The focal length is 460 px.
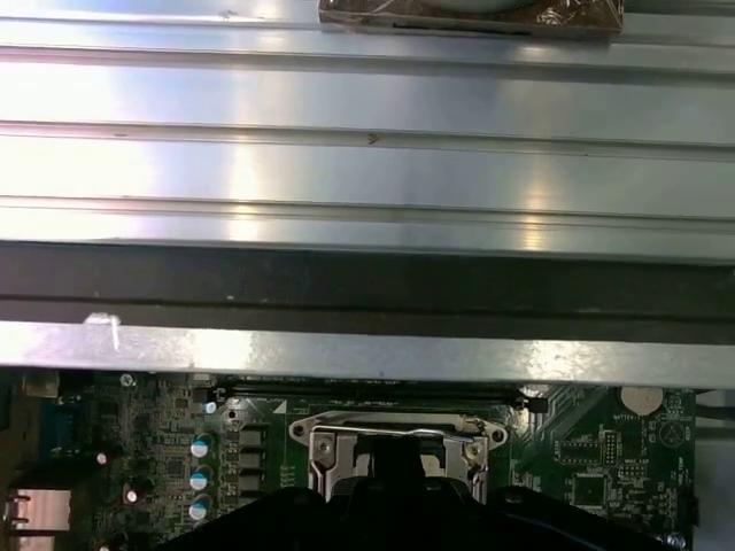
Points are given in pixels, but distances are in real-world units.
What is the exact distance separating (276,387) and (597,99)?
0.225 meters

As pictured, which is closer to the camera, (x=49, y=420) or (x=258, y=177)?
(x=49, y=420)

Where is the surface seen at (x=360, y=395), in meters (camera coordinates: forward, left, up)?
(0.213, 0.002, -0.054)

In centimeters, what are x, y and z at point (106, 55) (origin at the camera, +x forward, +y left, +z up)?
(24.1, 13.8, 12.1)

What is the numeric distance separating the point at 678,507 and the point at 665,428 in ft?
0.125

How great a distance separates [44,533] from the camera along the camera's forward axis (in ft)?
0.608

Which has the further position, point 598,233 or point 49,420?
point 598,233

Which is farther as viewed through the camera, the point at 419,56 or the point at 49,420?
the point at 419,56

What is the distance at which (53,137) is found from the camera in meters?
0.241

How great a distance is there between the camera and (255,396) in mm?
213

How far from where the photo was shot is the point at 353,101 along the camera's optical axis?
9.60 inches

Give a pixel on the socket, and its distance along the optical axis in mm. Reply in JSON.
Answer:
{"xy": [325, 449], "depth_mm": 210}

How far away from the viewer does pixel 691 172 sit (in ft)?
0.813

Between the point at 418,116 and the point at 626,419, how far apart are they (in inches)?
7.26

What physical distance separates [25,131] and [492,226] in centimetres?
25.6

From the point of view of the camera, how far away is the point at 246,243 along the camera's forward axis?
0.249 meters

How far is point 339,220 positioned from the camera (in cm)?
25.0

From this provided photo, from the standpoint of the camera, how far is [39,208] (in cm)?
24.1
